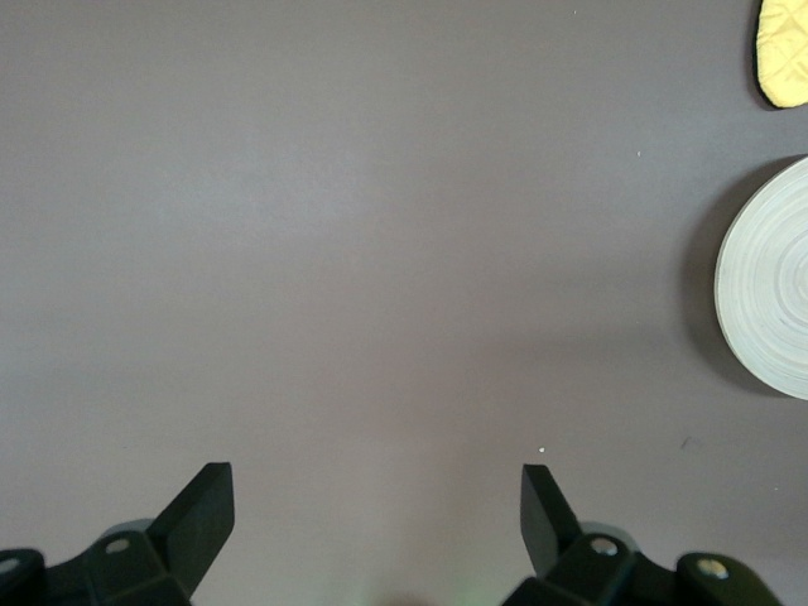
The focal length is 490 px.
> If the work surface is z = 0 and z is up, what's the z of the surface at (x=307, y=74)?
0.0in
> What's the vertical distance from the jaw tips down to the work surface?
18.4in
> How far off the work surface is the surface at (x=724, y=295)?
1.5in
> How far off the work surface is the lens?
24.4in
